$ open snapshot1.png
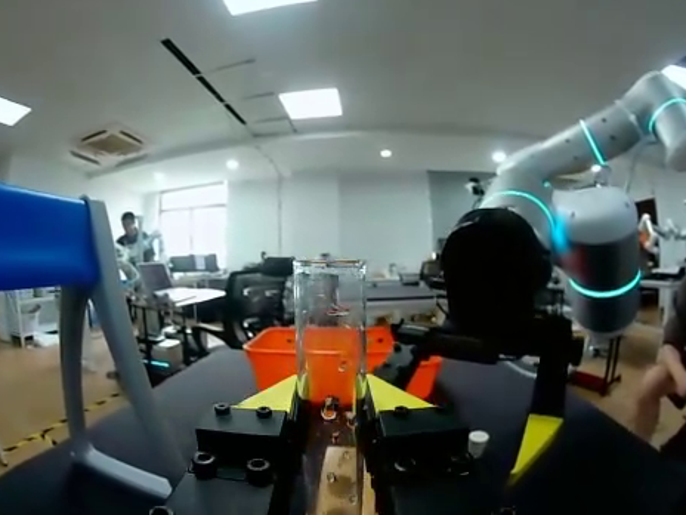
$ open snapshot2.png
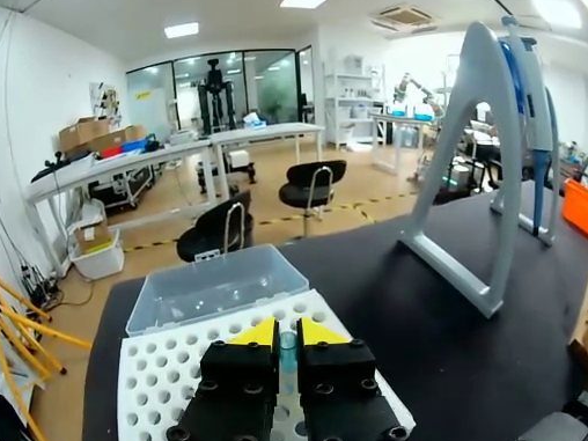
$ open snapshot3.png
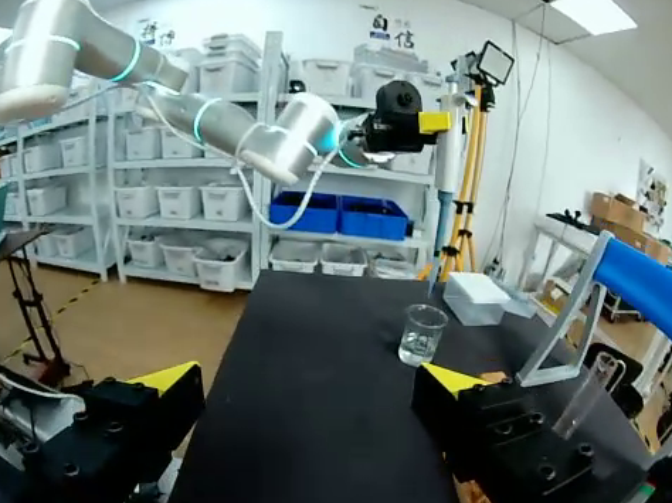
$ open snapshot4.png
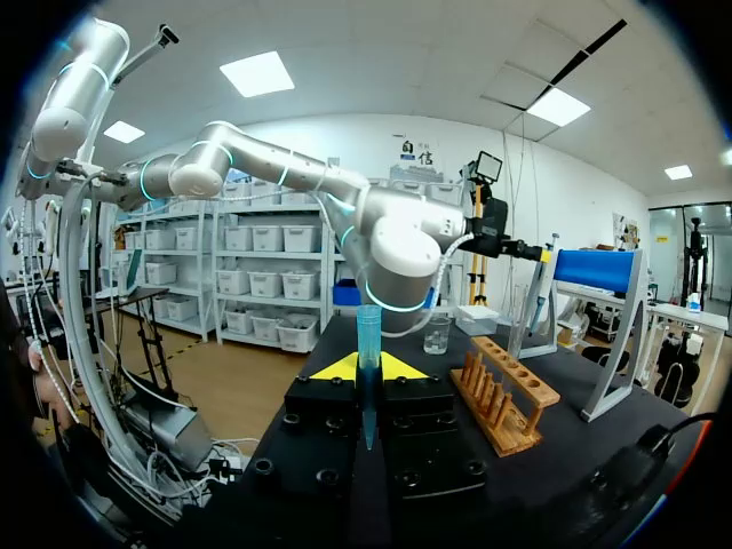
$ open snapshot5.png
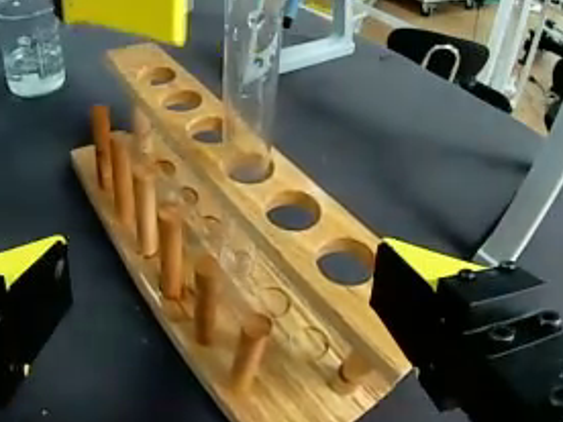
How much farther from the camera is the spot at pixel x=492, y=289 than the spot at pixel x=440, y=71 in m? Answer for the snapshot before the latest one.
The extra depth of the spot at pixel x=492, y=289 over the spot at pixel x=440, y=71 is 0.97 meters.
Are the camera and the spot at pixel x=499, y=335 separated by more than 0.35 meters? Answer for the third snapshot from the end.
yes
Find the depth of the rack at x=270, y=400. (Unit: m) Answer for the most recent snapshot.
From where the picture was taken, the rack at x=270, y=400 is about 0.18 meters away.
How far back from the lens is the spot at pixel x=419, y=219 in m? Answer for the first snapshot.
The depth of the spot at pixel x=419, y=219 is 5.34 meters.
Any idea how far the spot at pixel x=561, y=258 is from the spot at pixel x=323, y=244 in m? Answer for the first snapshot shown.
Straight-line distance, the spot at pixel x=561, y=258 to the spot at pixel x=323, y=244: 5.07 meters.
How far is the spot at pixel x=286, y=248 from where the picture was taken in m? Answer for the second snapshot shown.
The distance from the camera to the spot at pixel x=286, y=248 is 0.31 meters.
